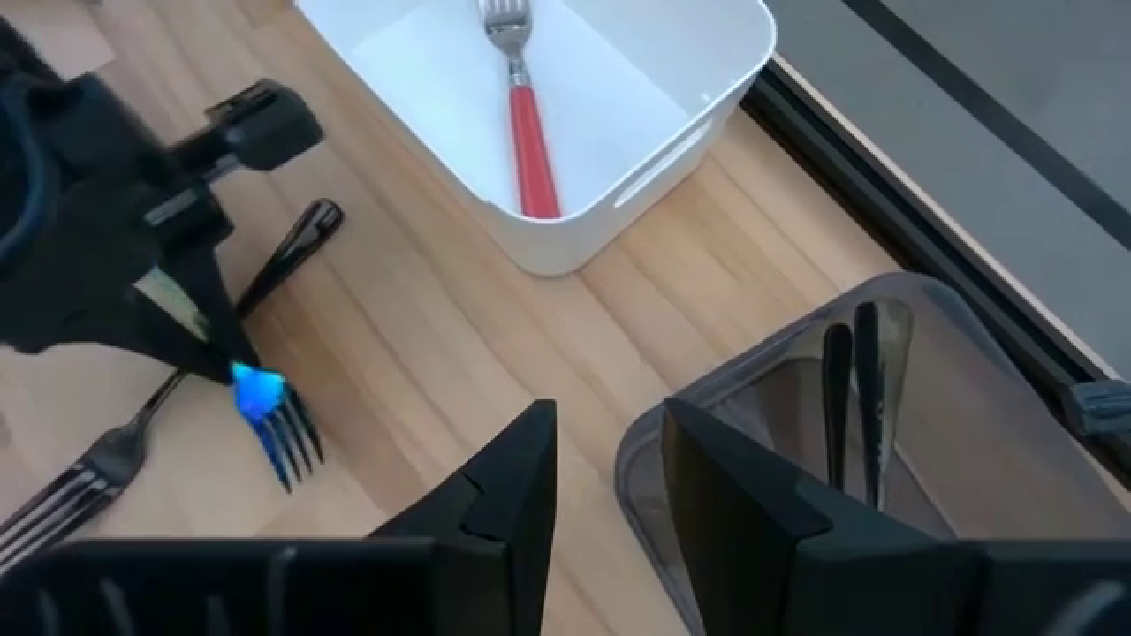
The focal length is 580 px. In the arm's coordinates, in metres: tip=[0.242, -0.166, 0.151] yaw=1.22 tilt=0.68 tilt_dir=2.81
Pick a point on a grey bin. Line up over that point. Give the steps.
Grey bin: pixel (919, 440)
Going straight down, the gripper lands at: (591, 472)
Error right in the image ≈ 0.151 m
Error up in the image ≈ 0.015 m
Image right, in the arm's axes = (cos(yaw), sin(yaw)) = (cos(1.22), sin(1.22)) = (0.344, 0.939)
Image up, in the arm's axes = (-sin(yaw), cos(yaw)) = (-0.939, 0.344)
Move = error right × image right + error up × image up = 0.151 × (0.344, 0.939) + 0.015 × (-0.939, 0.344) = (0.038, 0.147) m
New position = tip + move = (0.242, -0.166) + (0.038, 0.147) = (0.280, -0.019) m
Distance to move = √(0.038² + 0.147²) = 0.152 m
Lined up to begin with (within 0.02 m)? 0.152 ≥ 0.02, so no
